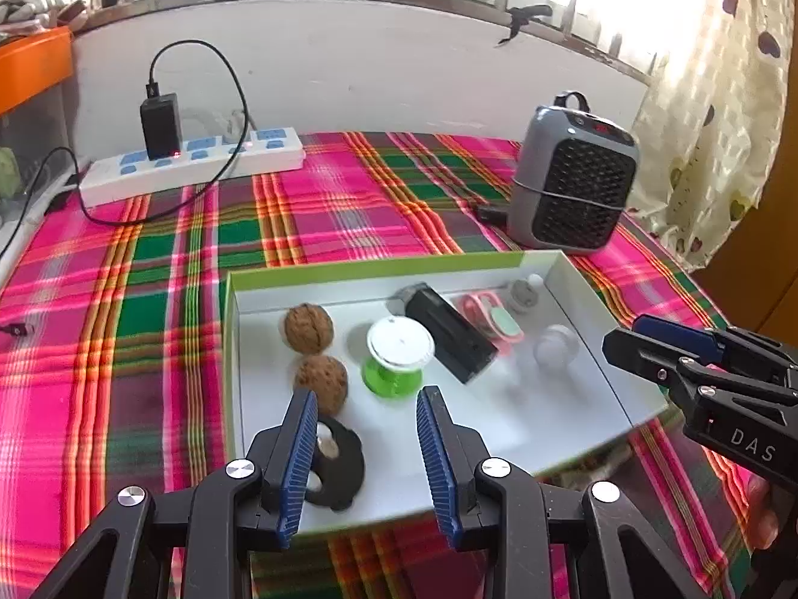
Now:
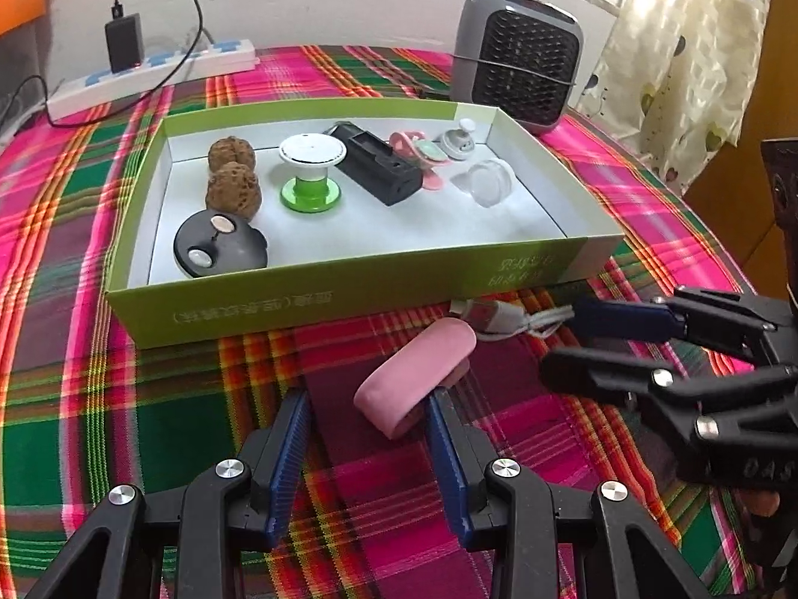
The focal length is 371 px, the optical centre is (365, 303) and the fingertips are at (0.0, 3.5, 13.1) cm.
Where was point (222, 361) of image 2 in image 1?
[334, 559]
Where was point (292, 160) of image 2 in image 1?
[384, 362]
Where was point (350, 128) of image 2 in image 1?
[427, 294]
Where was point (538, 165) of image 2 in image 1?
[596, 321]
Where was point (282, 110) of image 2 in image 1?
[356, 268]
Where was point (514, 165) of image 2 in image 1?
[574, 318]
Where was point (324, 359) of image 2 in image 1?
[422, 553]
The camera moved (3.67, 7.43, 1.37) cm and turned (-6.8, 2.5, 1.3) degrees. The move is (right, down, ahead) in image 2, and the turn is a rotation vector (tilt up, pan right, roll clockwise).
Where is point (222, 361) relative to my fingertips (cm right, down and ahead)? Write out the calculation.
In image 1: (334, 559)
Lens distortion: too large to triangulate
Estimated depth ~ 13.3 cm
Right of the camera ~ -5.5 cm
Down from the camera ~ 2.2 cm
From the fingertips = (right, down, depth) - fingertips = (-5.5, 2.2, 13.3) - (0.0, 3.5, 13.1) = (-5.5, -1.3, 0.2) cm
Between the fingers? no
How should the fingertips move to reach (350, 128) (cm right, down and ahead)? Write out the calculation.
In image 1: (427, 294)
Lens distortion: too large to triangulate
Estimated depth ~ 20.8 cm
Right of the camera ~ -1.0 cm
Down from the camera ~ -10.6 cm
From the fingertips = (right, down, depth) - fingertips = (-1.0, -10.6, 20.8) - (0.0, 3.5, 13.1) = (-1.0, -14.1, 7.7) cm
Between the fingers? no
